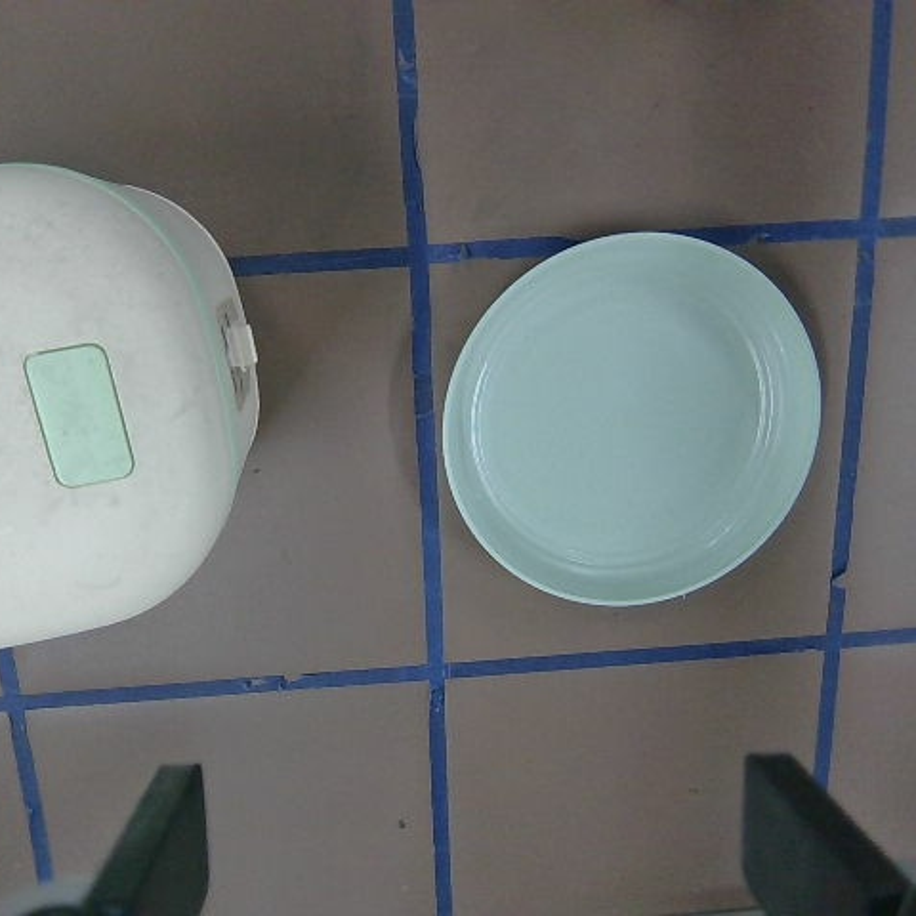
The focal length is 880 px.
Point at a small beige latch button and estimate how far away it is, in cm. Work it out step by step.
Pixel: (239, 338)
Endpoints: (237, 323), (244, 368)
Apparent span = sqrt((244 - 237)**2 + (368 - 323)**2) = 46 px
True span ~ 1.9 cm
Distance from the camera = focal length * true span / apparent span = 880 * 1.9 / 46 = 36.3 cm
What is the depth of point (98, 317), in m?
0.279
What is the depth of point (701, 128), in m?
0.447
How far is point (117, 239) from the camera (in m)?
0.280
